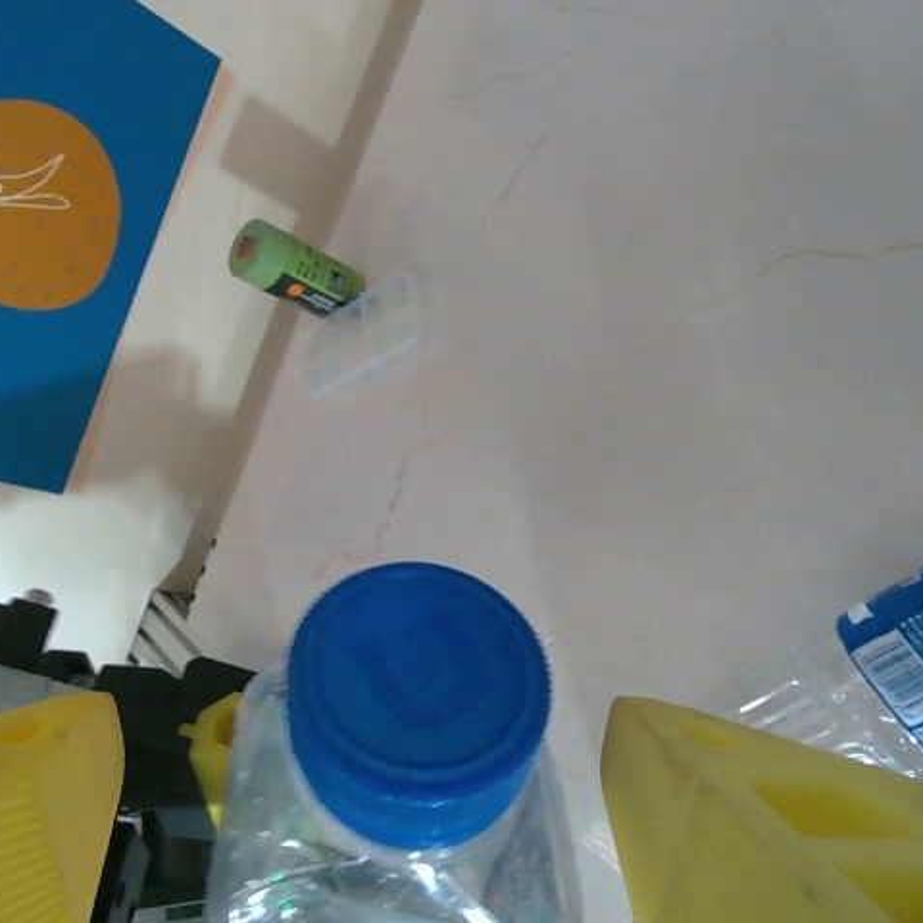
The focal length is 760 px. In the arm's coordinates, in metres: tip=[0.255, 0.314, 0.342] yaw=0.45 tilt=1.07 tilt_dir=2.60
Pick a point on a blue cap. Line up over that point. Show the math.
Blue cap: at (418, 697)
Where the gripper would land: (918, 747)
Gap right in the picture ≈ 0.017 m, after correcting for the viewing angle (in raw pixels, the point is left of the landing spot)
Gap up in the picture ≈ 0.003 m
Picture right, in the arm's axes = (cos(yaw), sin(yaw)) = (cos(0.45), sin(0.45)) = (0.900, 0.435)
Picture up, in the arm's axes = (-sin(yaw), cos(yaw)) = (-0.435, 0.900)
Move = gap right × picture right + gap up × picture up = 0.017 × (0.900, 0.435) + 0.003 × (-0.435, 0.900) = (0.014, 0.010) m
New position = tip + move = (0.255, 0.314) + (0.014, 0.010) = (0.269, 0.324) m
Distance to move = √(0.014² + 0.010²) = 0.017 m
Lined up before moving (within 0.02 m)? 0.017 < 0.02, so yes
